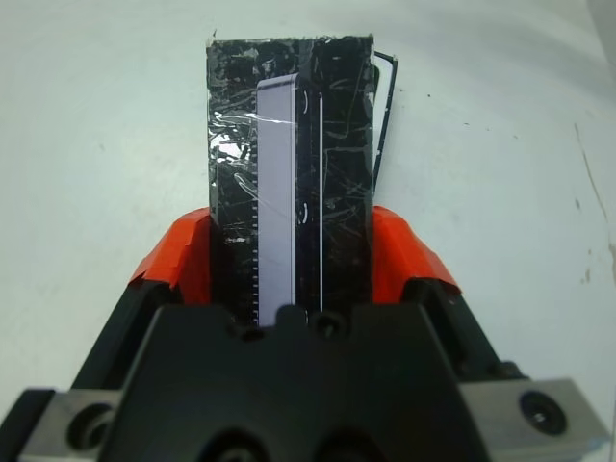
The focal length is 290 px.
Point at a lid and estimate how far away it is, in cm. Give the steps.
Location: (292, 183)
Edge pixels: (210, 182), (372, 180)
Span in the image = √((372 - 210)² + (182 - 180)²) = 162 px
Physical span ≈ 6.1 cm
Distance from the camera = focal length × physical span / span in the image = 290 × 6.1 / 162 = 10.9 cm
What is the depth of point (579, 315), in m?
0.146
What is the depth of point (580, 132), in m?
0.203
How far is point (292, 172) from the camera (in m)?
0.107
